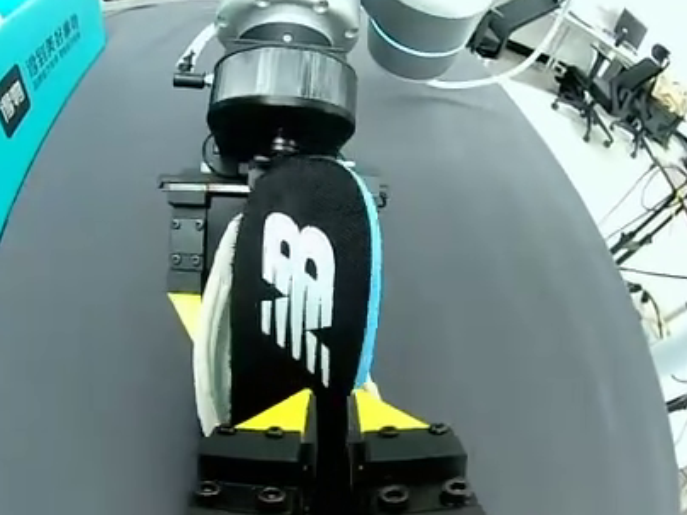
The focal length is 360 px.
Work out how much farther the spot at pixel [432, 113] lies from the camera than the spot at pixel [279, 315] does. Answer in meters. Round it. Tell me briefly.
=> Just about 0.31 metres.
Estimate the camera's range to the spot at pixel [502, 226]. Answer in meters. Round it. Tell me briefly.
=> The camera is 0.35 metres from the spot at pixel [502, 226].
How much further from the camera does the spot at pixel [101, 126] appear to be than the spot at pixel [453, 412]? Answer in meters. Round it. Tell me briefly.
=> 0.07 metres more distance.
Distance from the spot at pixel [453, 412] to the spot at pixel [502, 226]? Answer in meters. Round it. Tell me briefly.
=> Around 0.20 metres.
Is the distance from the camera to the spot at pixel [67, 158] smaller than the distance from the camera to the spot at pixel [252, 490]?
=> Nope.
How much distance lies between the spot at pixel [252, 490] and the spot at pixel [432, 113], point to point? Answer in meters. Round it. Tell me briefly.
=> Looks like 0.46 metres.
